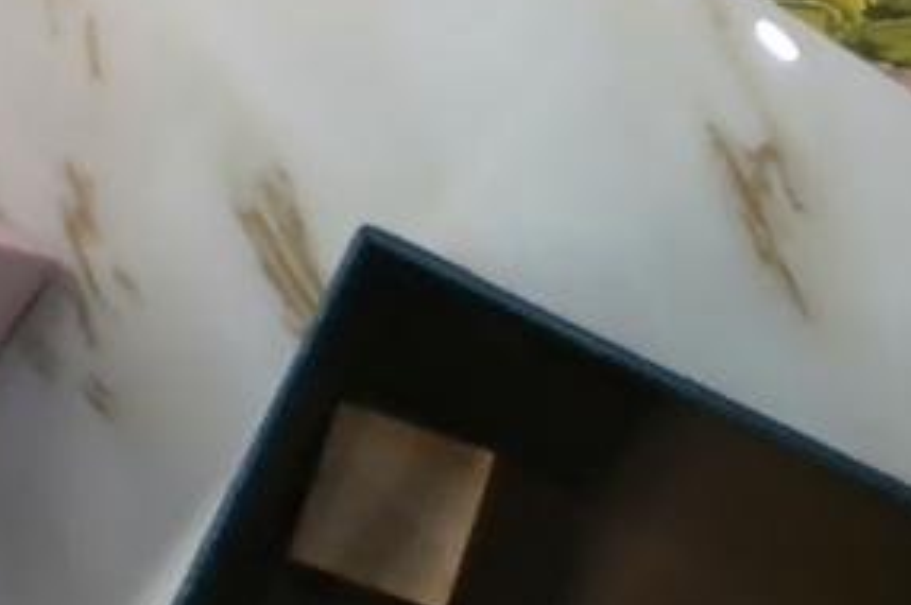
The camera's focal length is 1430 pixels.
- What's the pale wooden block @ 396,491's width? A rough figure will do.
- 29 millimeters
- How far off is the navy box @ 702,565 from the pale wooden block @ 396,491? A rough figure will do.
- 67 millimeters
